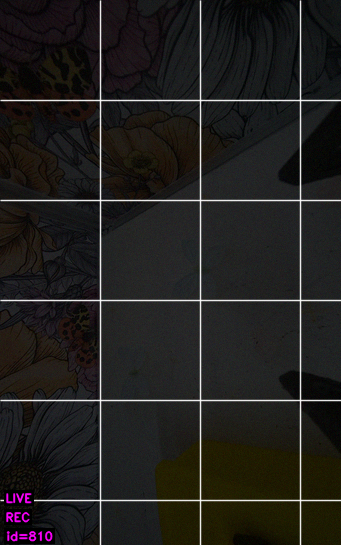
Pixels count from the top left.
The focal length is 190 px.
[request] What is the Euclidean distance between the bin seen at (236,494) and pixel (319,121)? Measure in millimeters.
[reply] 415
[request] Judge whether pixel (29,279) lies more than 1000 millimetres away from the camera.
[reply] Nope
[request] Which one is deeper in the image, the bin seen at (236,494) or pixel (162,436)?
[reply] pixel (162,436)
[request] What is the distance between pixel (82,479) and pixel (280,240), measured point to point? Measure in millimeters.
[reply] 594
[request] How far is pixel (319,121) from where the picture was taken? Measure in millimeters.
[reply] 240
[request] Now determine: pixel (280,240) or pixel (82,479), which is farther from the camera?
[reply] pixel (82,479)
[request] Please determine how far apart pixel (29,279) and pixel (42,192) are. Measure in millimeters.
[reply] 203
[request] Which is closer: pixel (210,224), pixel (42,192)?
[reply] pixel (210,224)
